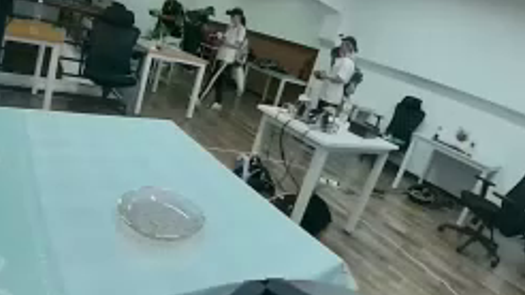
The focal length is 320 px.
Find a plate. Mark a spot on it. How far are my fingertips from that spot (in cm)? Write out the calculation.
Where the fingertips would meet: at (276, 280), depth: about 11.0 cm
Plate: at (161, 214), depth: about 57.3 cm
Ahead = object depth - fingertip depth = 57.3 - 11.0 = 46.3 cm
Right of the fingertips: about -18.0 cm
Down from the fingertips: about 10.0 cm
Distance = sqrt(ahead^2 + right^2 + down^2) = sqrt(46.3^2 + (-18.0)^2 + 10.0^2) = 50.7 cm
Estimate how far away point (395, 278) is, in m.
1.932
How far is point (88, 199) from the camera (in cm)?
54.9
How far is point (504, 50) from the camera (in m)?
3.514
